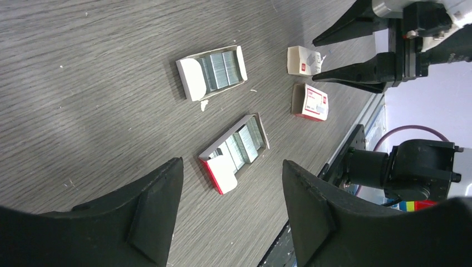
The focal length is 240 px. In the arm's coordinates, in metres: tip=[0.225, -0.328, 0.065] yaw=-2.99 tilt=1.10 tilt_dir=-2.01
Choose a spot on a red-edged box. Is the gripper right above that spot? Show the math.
Red-edged box: at (225, 172)
Spot straight below the gripper: (183, 156)
Error right in the image: about 0.027 m
Error up in the image: about -0.013 m
Image right, in the arm's axes = (cos(yaw), sin(yaw)) = (cos(-2.99), sin(-2.99)) = (-0.989, -0.151)
Image up, in the arm's axes = (-sin(yaw), cos(yaw)) = (0.151, -0.989)
Move = error right * image right + error up * image up = 0.027 * (-0.989, -0.151) + (-0.013) * (0.151, -0.989) = (-0.029, 0.009) m
Goal = tip + move = (0.225, -0.328) + (-0.029, 0.009) = (0.196, -0.319) m
Length of the move = sqrt((-0.029)^2 + 0.009^2) = 0.030 m
Lined up (within 0.02 m)? 0.030 >= 0.02, so no
